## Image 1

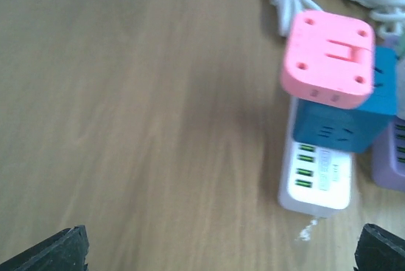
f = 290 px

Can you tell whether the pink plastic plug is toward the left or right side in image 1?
right
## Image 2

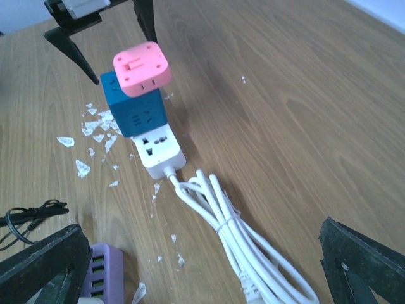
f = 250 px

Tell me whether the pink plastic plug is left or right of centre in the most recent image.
left
